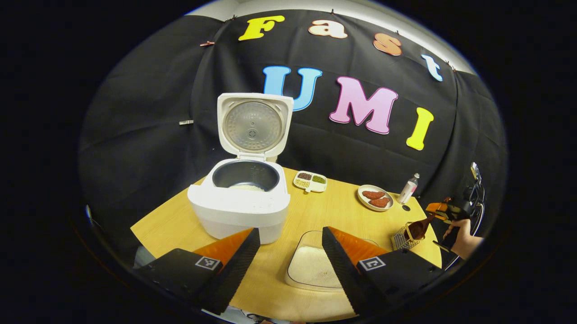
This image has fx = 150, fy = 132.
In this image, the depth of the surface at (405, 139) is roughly 62.1cm.
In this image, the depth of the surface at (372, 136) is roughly 68.0cm.
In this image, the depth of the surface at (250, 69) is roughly 65.5cm.
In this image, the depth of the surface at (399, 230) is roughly 34.0cm.
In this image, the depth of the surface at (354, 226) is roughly 43.9cm.
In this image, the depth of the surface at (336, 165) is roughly 80.7cm.
